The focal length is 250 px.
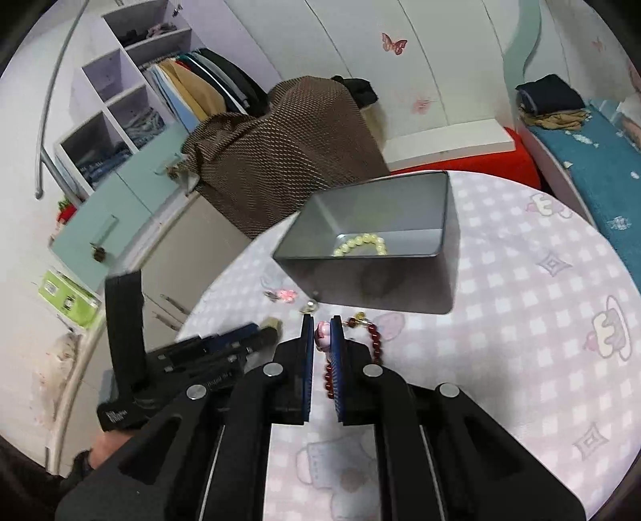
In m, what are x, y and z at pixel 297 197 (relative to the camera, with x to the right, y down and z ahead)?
(-0.065, -0.184, 0.697)

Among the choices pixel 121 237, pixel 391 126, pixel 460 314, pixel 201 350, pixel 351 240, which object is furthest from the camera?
pixel 391 126

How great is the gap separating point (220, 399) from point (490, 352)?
0.162 meters

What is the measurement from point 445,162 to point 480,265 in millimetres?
903

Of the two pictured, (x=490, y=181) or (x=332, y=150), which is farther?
(x=332, y=150)

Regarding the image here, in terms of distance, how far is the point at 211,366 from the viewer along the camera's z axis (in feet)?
0.505

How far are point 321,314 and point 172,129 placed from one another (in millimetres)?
1043

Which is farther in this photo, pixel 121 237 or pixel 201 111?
pixel 201 111

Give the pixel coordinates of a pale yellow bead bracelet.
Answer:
[362,241]

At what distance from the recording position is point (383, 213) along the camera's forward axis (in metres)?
0.238

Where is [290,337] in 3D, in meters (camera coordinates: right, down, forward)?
(-0.029, 0.074, 0.232)

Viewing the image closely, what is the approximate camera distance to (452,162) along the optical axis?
86.1 centimetres

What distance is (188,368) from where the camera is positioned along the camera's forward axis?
0.153 meters

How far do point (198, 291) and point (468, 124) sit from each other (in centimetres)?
142.8

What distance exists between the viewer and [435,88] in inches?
34.89

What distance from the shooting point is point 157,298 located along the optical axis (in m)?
0.688

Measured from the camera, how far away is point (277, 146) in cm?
60.5

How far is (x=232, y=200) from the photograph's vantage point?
875 mm
